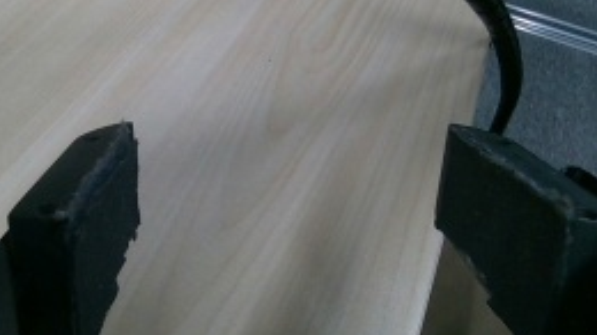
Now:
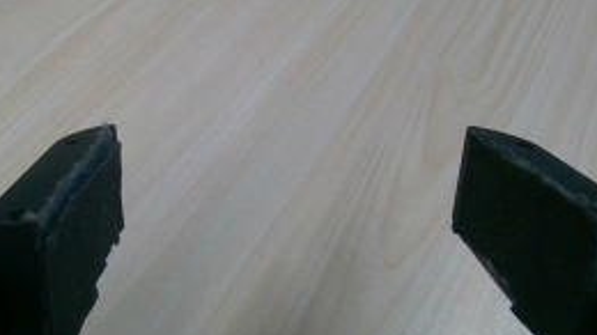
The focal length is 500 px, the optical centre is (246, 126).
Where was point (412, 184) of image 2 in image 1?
[254, 151]
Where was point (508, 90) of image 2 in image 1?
[353, 57]
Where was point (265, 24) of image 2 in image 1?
[124, 12]
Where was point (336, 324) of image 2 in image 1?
[171, 285]
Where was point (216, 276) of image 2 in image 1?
hidden
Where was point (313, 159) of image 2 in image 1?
[161, 135]
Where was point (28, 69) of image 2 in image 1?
out of view
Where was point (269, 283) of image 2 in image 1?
hidden
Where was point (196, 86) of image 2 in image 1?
[51, 76]
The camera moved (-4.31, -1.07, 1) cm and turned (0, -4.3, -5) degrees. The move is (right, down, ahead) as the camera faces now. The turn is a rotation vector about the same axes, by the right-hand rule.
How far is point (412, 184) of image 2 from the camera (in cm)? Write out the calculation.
In image 1: (254, 151)
Lens distortion: small
Corrected for the turn = (254, 151) rotated by (0, 4.3, 5) degrees = (289, 153)
Shift in x = 289 - 412 = -123 px
Pixels from centre = 289 - 246 = 43 px
Depth = (focal length * move right - pixels from centre * move ahead) / shift = (500 * (-4.31) - 43 * 1) / (-123) = (-2155 - 43) / (-123) = -2198 / (-123) = 17.9 cm
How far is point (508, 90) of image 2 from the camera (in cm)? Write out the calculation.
In image 1: (353, 57)
Lens distortion: small
Corrected for the turn = (353, 57) rotated by (0, 4.3, 5) degrees = (399, 67)
Shift in x = 399 - 508 = -109 px
Pixels from centre = 399 - 246 = 153 px
Depth = (focal length * move right - pixels from centre * move ahead) / shift = (500 * (-4.31) - 153 * 1) / (-109) = (-2155 - 153) / (-109) = -2308 / (-109) = 21.2 cm
